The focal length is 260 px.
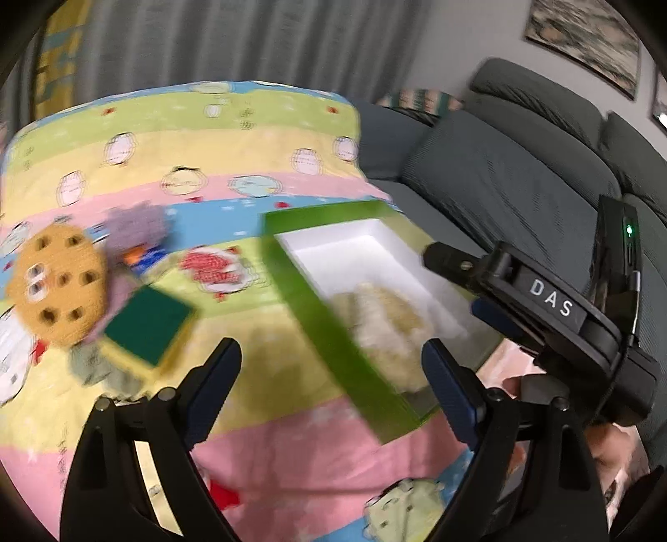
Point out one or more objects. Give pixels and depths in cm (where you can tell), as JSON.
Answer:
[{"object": "cloth", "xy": [383, 321], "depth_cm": 21.6}, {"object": "cookie plush", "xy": [58, 288]}]

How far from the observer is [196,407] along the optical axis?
0.221 feet

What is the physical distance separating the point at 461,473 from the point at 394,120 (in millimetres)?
933

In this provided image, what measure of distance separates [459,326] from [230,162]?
54.2 centimetres

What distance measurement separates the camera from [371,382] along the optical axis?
17.7 centimetres

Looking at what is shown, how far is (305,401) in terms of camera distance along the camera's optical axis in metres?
0.212

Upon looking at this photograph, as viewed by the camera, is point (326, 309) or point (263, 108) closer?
point (326, 309)

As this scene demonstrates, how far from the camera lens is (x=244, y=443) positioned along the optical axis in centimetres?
16.9

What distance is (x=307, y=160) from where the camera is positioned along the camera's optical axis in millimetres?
587

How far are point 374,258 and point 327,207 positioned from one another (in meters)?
0.109

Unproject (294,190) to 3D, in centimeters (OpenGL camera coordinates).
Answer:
(-8.0, 16.7, -49.4)

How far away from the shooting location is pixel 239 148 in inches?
19.52

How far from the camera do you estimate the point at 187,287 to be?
270 millimetres

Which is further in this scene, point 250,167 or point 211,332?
point 250,167

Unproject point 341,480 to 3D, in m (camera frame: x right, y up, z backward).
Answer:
(0.006, -0.170, -0.160)

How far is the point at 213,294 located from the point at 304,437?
0.604 ft

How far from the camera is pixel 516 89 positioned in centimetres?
55.5

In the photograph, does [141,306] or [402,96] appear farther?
[402,96]
